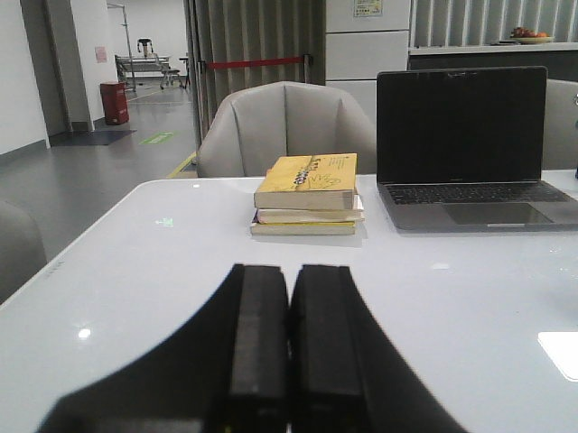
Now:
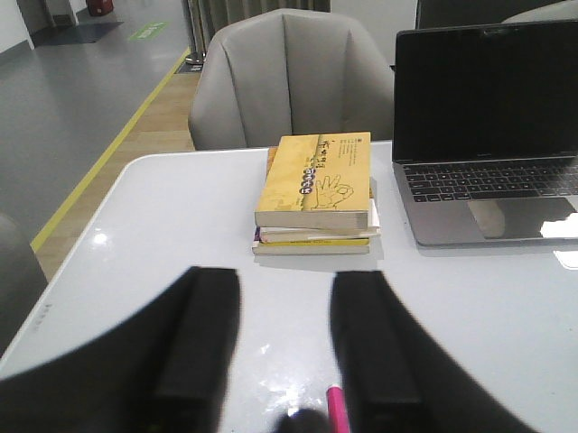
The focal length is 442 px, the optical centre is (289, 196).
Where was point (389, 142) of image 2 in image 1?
[374, 174]
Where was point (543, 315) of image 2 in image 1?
[508, 269]
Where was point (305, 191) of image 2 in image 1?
[299, 182]
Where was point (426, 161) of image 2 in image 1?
[406, 182]
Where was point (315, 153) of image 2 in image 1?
[308, 164]
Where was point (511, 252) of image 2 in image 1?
[480, 234]
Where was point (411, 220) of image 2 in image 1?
[392, 214]
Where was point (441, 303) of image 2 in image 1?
[417, 262]
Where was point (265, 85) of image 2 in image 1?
[266, 140]
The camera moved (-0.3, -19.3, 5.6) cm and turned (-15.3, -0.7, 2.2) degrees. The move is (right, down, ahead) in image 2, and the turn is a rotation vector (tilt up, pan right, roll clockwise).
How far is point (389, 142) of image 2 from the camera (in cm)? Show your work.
In image 1: (374, 174)
Lens distortion: small
With the camera's turn undone = (374, 174) rotated by (15.3, 0.7, -2.2) degrees = (381, 47)
Disparity in y = 47 - 142 = -95 px
Pixels from centre = 47 - 196 = -149 px
Depth = (focal length * move down - pixels from centre * move ahead) / disparity = (442 * (-19.3) - (-149) * 5.6) / (-95) = (-8530.6 - (-834.4)) / (-95) = -7696.2 / (-95) = 81.0 cm
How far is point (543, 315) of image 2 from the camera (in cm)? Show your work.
In image 1: (508, 269)
Lens distortion: small
With the camera's turn undone = (508, 269) rotated by (15.3, 0.7, -2.2) degrees = (514, 142)
Disparity in y = 142 - 315 = -173 px
Pixels from centre = 142 - 196 = -54 px
Depth = (focal length * move down - pixels from centre * move ahead) / disparity = (442 * (-19.3) - (-54) * 5.6) / (-173) = (-8530.6 - (-302.4)) / (-173) = -8228.2 / (-173) = 47.6 cm
